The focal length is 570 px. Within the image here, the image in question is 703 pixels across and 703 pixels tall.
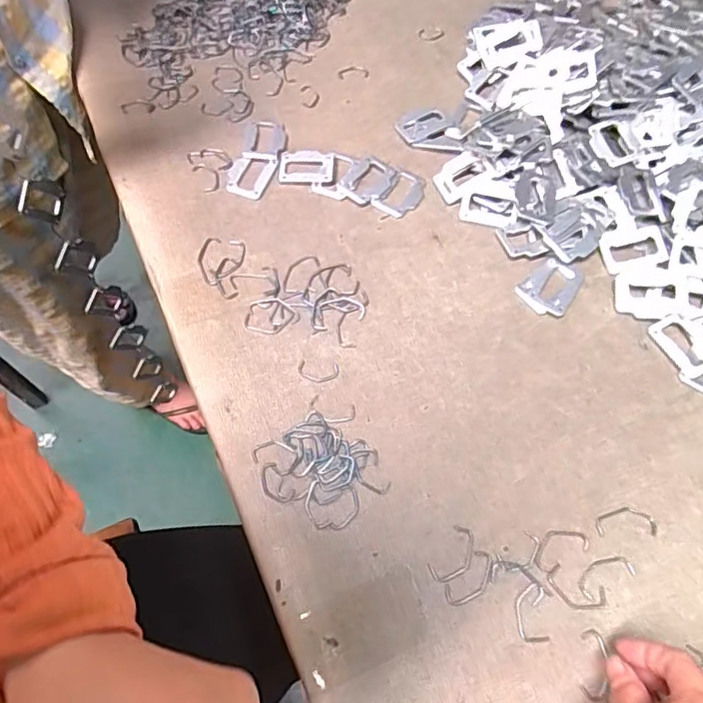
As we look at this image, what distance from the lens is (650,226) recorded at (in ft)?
1.645

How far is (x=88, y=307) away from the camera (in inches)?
24.60

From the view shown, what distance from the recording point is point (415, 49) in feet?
2.039

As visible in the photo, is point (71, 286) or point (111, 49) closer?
point (111, 49)

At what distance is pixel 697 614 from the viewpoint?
37.2 cm

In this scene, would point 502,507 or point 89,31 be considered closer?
point 502,507

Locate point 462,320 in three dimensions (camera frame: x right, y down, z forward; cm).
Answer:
(9.2, -2.6, 46.7)

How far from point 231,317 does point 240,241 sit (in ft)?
0.245

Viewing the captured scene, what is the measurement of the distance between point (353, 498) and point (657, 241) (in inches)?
13.66

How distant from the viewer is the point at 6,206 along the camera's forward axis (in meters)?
0.597

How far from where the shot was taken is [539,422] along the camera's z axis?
1.405ft

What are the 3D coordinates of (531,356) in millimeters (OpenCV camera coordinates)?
(144, 4, 452)

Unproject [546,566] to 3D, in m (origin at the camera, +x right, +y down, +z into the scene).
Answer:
(0.132, 0.145, 0.382)

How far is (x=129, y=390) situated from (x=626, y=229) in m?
0.877

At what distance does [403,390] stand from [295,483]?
0.108 metres

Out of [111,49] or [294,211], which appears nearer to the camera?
[294,211]

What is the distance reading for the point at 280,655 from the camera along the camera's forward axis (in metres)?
0.498

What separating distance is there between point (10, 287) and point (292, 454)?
0.480m

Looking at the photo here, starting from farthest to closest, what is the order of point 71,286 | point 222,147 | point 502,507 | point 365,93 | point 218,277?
point 71,286 > point 365,93 > point 222,147 > point 218,277 > point 502,507

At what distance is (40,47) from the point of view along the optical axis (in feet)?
1.756

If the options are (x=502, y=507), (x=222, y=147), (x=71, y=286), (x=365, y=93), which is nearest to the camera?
(x=502, y=507)

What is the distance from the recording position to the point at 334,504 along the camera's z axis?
39.4 centimetres

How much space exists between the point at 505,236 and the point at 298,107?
0.805 feet
